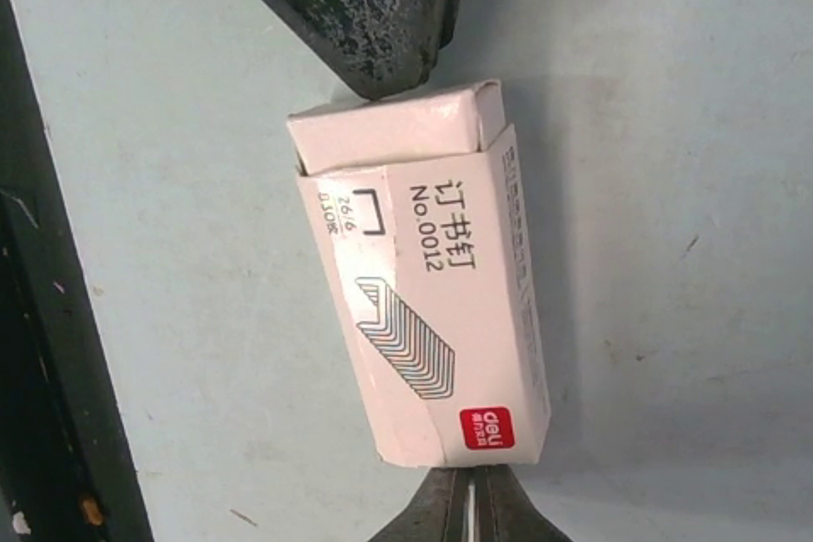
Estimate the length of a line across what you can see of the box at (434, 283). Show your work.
Physical size ≈ 3.1 cm
Opposite edges: (333, 299), (530, 268)
Size in pixels = √((530 − 333)² + (299 − 268)²) = 199 px
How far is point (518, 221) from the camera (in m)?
0.109
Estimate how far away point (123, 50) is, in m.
0.116
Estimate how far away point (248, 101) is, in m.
0.117
